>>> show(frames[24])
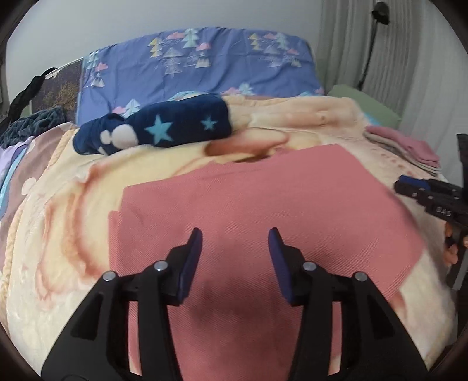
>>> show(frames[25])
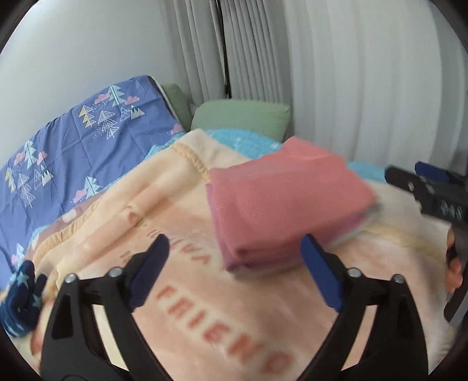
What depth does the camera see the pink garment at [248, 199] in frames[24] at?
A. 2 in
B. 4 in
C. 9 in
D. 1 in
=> C.
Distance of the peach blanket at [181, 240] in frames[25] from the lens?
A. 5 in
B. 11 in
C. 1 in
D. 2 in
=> B.
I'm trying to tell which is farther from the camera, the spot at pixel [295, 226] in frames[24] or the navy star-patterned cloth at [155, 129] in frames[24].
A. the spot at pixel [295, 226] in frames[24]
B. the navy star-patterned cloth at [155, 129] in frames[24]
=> B.
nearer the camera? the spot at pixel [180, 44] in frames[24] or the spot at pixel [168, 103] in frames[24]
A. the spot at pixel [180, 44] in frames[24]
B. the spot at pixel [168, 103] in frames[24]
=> B.
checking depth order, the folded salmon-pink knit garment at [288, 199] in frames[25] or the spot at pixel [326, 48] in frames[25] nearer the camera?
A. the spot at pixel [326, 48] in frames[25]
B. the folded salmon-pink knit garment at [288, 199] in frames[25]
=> B.
